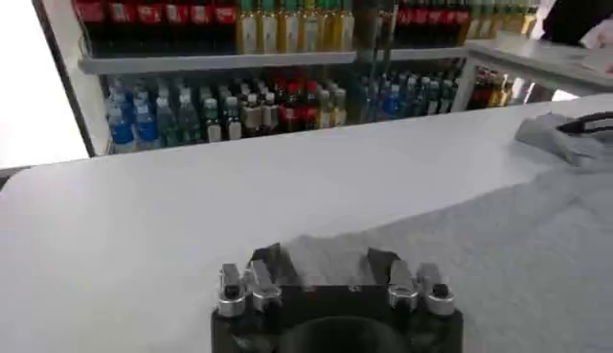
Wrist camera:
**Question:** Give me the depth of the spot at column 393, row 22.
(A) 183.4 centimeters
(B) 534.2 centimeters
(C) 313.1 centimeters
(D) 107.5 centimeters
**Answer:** (D) 107.5 centimeters

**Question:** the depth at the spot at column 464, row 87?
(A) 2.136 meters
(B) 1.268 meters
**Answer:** (B) 1.268 meters

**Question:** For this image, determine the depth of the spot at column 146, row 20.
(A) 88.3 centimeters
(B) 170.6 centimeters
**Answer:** (A) 88.3 centimeters

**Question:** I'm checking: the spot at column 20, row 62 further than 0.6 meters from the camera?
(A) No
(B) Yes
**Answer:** (B) Yes

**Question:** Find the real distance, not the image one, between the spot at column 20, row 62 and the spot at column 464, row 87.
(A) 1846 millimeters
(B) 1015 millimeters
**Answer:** (A) 1846 millimeters

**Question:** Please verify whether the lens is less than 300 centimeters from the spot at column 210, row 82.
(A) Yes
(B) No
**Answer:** (A) Yes

